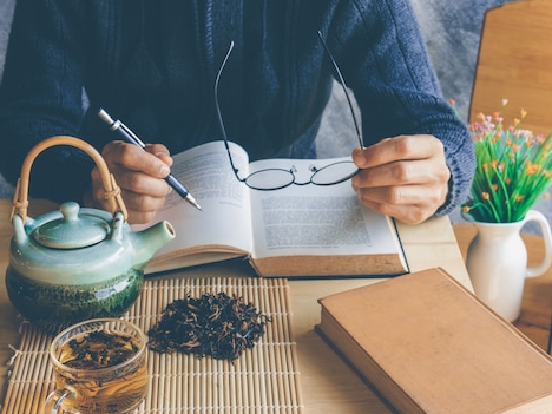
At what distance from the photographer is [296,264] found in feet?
3.51

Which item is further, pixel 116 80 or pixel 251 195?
pixel 116 80

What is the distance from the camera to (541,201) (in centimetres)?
203

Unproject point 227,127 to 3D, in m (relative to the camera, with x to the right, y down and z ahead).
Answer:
(-0.10, -0.17, 1.60)

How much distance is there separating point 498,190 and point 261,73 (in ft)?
1.74

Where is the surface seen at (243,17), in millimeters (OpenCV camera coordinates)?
(-64, -374, 1494)

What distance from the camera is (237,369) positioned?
0.88 m

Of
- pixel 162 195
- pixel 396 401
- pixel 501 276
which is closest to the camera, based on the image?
pixel 396 401

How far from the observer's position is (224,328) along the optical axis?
36.6 inches

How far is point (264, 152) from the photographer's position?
64.7 inches

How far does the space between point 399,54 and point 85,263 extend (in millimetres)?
796

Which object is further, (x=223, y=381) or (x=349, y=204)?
(x=349, y=204)

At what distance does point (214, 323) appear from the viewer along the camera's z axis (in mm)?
940

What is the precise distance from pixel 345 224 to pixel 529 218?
43cm

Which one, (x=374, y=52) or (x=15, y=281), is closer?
(x=15, y=281)

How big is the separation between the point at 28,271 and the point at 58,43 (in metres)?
0.68

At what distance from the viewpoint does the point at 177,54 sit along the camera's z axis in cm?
150

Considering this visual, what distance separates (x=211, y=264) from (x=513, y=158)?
0.57 metres

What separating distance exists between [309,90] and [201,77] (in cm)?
23

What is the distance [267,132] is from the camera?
162 centimetres

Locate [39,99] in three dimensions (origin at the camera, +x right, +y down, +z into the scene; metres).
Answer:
(-0.42, -0.19, 1.37)

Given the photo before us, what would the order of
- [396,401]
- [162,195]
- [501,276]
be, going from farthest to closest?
1. [501,276]
2. [162,195]
3. [396,401]

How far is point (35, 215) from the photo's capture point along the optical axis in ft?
4.08
